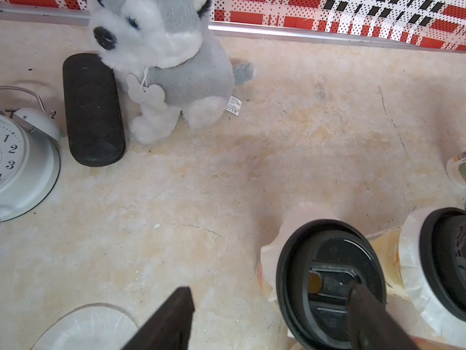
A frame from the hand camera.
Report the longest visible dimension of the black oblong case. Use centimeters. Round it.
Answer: approx. 16 cm
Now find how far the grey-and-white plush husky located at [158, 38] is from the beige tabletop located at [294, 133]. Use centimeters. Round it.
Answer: approx. 25 cm
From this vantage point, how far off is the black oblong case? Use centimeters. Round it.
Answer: approx. 32 cm
